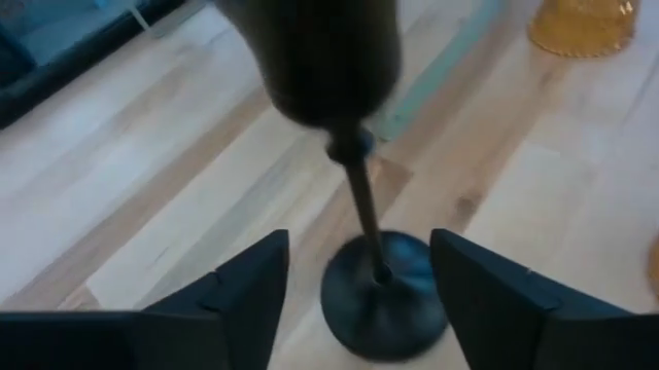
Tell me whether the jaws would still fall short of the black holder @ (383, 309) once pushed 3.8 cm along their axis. Yes
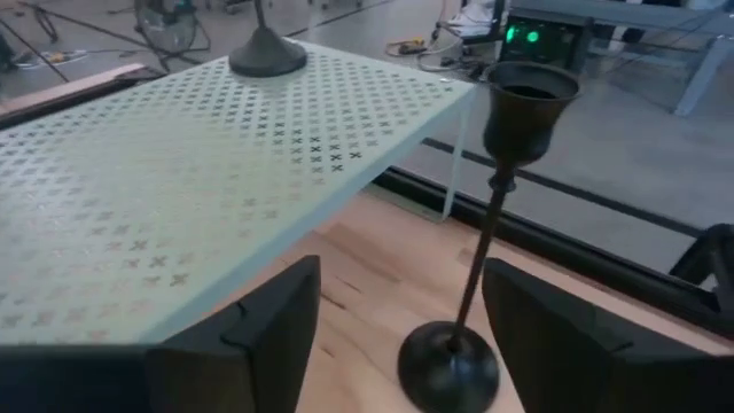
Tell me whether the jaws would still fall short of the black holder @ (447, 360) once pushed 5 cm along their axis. Yes
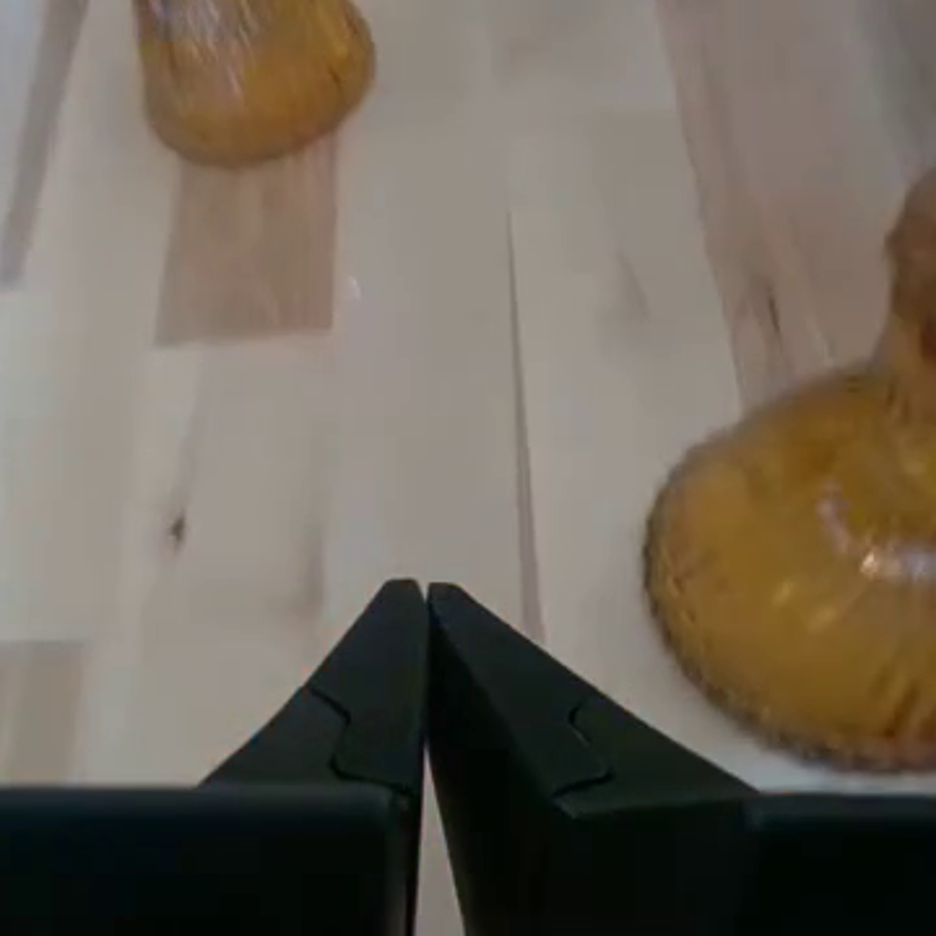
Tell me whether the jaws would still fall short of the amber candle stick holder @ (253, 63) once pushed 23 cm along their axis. No
